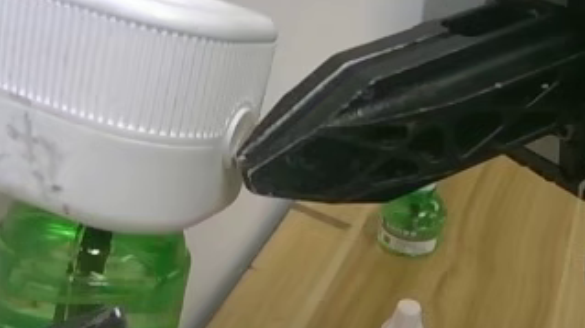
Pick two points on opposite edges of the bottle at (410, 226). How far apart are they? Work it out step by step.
True size ≈ 5.1 cm
Edges: (378, 240), (444, 213)
Size in pixels = sqrt((444 - 378)^2 + (240 - 213)^2) = 71 px
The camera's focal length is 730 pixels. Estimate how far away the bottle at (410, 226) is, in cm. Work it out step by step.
Distance from the camera = focal length * true size / size in pixels = 730 * 5.1 / 71 = 52.4 cm
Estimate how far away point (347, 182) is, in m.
0.13
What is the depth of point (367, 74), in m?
0.13
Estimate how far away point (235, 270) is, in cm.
49.5
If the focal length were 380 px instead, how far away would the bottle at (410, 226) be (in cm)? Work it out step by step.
Distance from the camera = focal length * true size / size in pixels = 380 * 5.1 / 71 = 27.3 cm
